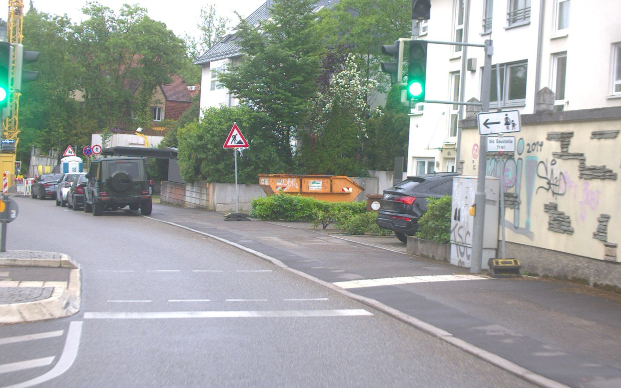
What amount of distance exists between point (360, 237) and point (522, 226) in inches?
388

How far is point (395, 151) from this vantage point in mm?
42490

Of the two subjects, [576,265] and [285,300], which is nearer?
[285,300]

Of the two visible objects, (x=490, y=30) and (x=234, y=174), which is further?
(x=234, y=174)

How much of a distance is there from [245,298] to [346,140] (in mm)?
29472

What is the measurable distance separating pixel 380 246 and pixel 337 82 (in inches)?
1141

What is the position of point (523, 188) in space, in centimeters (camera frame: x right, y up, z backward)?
(318, 2, -1638)

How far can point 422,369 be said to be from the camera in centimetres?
897

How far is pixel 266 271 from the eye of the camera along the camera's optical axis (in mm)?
17762

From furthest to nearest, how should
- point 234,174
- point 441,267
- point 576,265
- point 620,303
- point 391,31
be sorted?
point 391,31
point 234,174
point 441,267
point 576,265
point 620,303

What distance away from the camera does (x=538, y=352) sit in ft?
31.6

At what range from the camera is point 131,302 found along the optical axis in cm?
1314

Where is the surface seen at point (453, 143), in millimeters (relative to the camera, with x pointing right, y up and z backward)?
(4824, 1538, -36849)

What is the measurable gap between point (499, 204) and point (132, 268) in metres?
5.88

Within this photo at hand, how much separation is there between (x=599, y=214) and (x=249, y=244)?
1063 centimetres

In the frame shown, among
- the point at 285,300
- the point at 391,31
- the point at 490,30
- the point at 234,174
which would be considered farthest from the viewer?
the point at 391,31

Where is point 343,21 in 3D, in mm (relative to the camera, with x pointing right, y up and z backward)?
(1555, 7514, -49727)

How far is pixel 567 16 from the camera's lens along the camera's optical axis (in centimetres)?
2972

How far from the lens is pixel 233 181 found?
41.3m

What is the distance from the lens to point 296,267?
724 inches

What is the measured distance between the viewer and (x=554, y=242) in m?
15.2

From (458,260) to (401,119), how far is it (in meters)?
23.3

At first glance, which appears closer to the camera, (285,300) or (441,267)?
(285,300)
